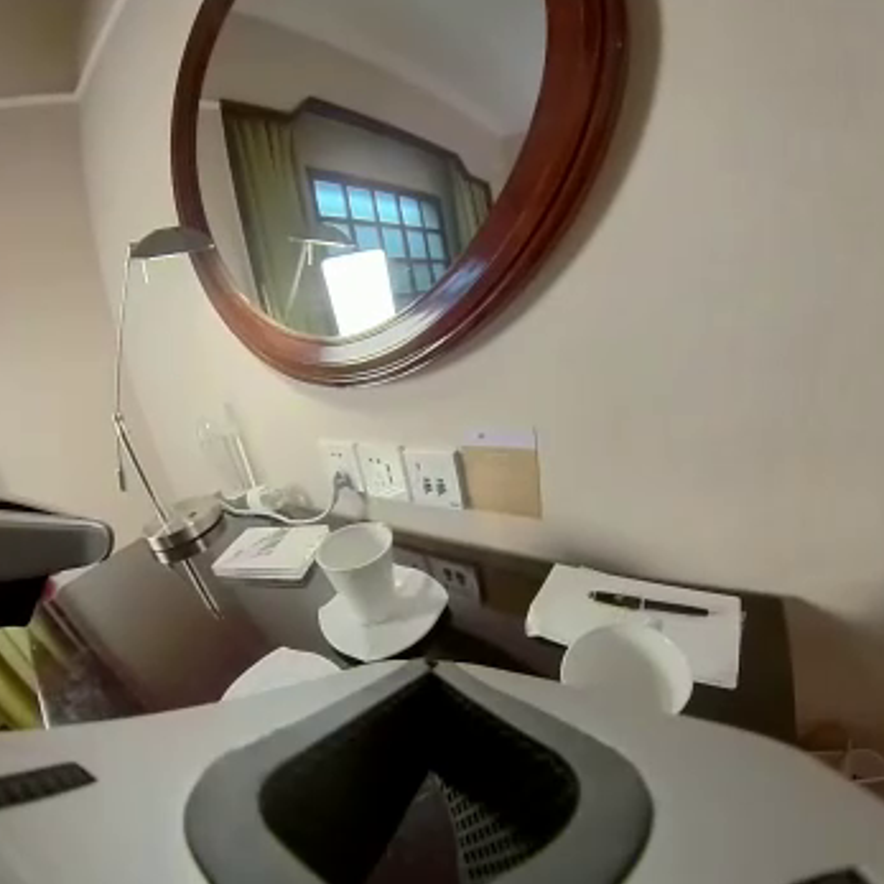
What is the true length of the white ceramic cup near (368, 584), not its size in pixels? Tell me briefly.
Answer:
Maybe 10.7 cm.
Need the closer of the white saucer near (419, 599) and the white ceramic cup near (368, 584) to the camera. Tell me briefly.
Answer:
Pretty sure it's the white ceramic cup.
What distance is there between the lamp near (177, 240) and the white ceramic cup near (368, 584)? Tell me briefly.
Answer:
Roughly 49.1 cm in a straight line.
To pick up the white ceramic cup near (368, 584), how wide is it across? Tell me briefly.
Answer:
Close to 6.9 cm.
